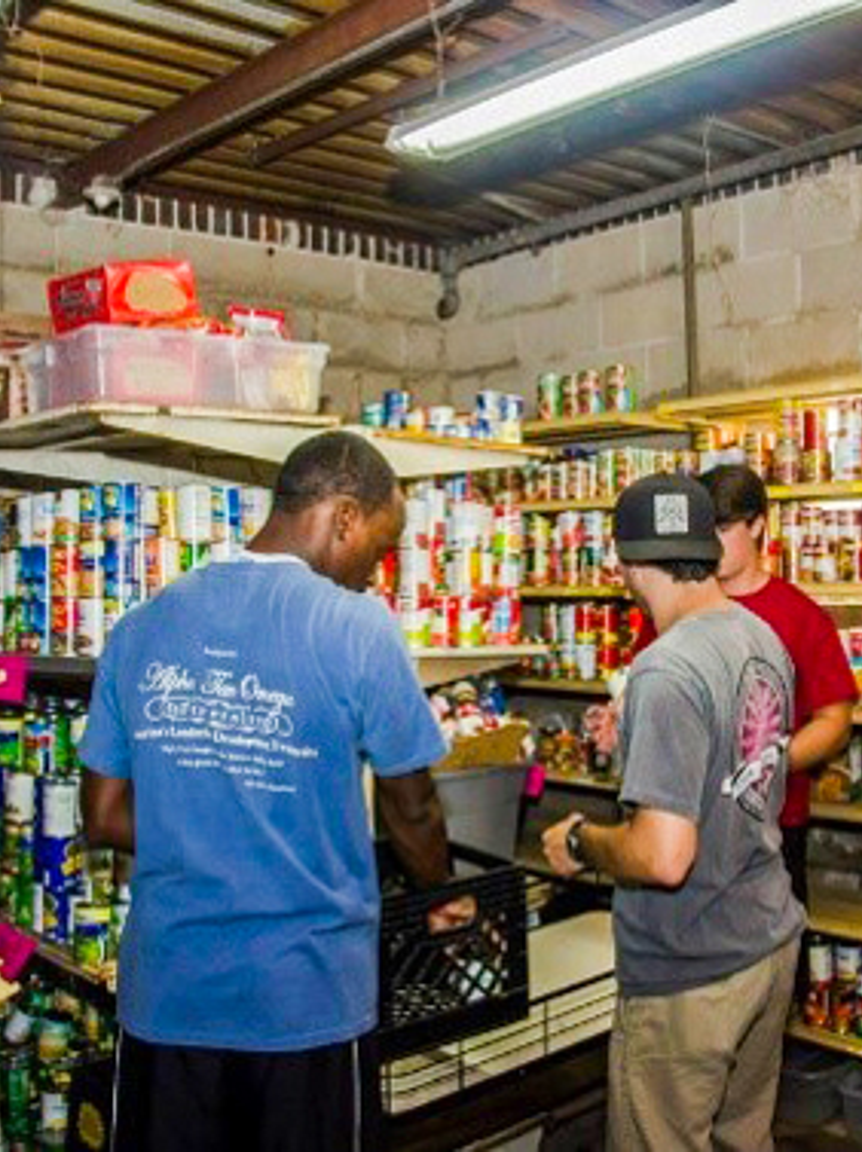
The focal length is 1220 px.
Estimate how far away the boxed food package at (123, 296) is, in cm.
290.7
